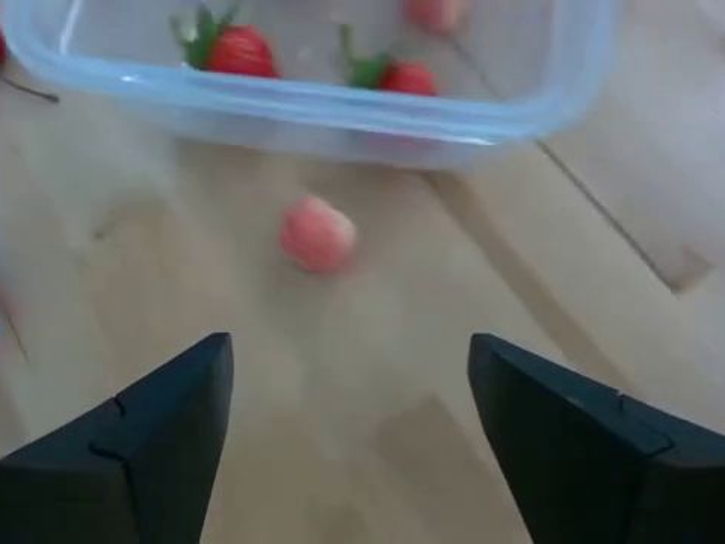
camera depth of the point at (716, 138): 19 cm
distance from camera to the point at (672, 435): 7 cm
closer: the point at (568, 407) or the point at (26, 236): the point at (568, 407)
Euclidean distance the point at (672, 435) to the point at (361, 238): 13 cm
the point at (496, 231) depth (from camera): 19 cm
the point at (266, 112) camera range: 13 cm
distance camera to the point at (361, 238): 19 cm
